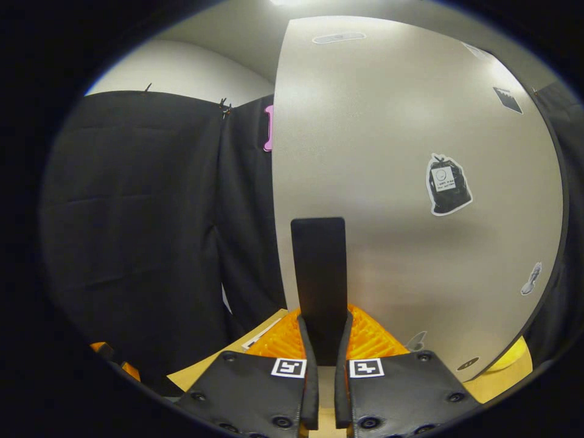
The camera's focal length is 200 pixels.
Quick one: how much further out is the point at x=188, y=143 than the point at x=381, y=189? 78.8 centimeters
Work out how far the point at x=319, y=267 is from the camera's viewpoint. 11.6 centimeters
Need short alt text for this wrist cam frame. A gripper holds a dark flat object in front of a pale panel with stickers, with black curtains to the left.
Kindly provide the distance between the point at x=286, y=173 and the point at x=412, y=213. 11.1 centimeters
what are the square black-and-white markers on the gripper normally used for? Visual tracking and pose estimation
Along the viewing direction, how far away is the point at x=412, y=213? 13.1 centimeters
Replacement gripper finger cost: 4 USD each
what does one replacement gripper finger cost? One replacement gripper finger costs 4 USD.
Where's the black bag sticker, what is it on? It's stuck on the large pale panel.
